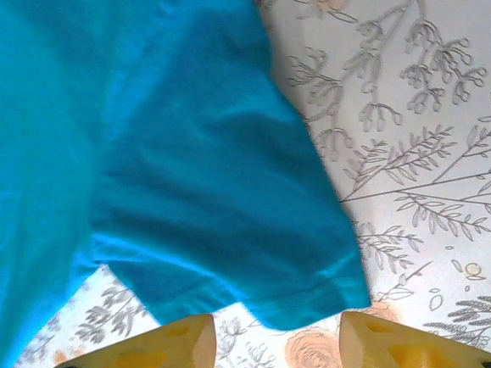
1. Say whether the arm needs to shift left or right to align with the cloth at (119, 91).
left
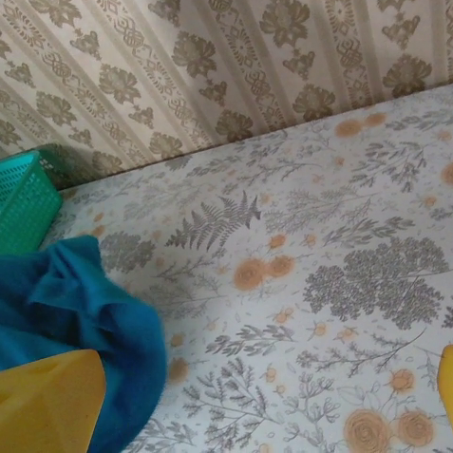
2. Say whether the arm needs to shift left or right to align with the blue cloth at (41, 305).
left
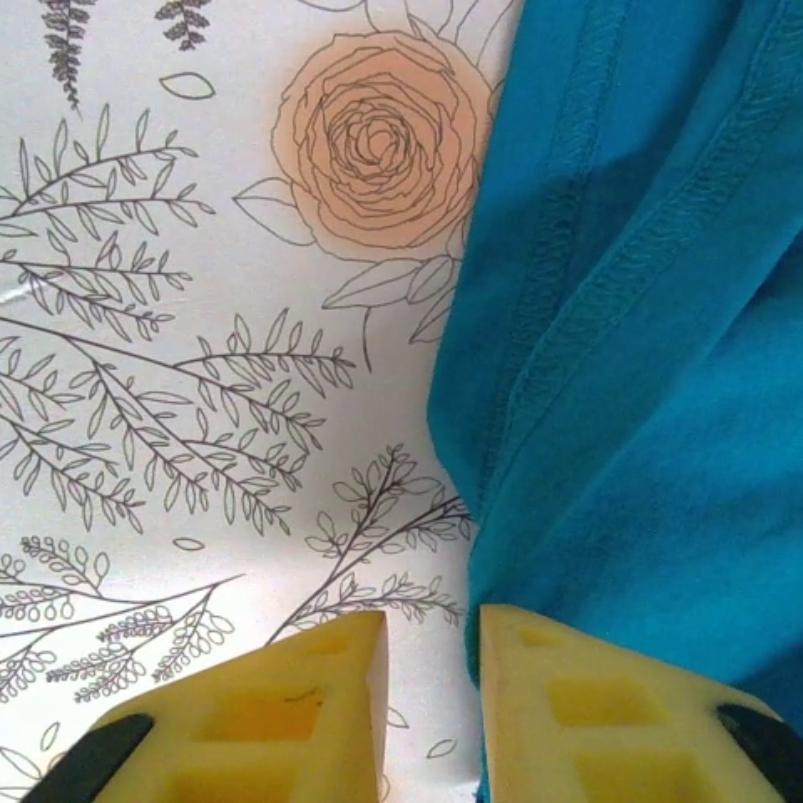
3. Say whether the arm needs to shift left or right to align with the blue cloth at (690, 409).
right
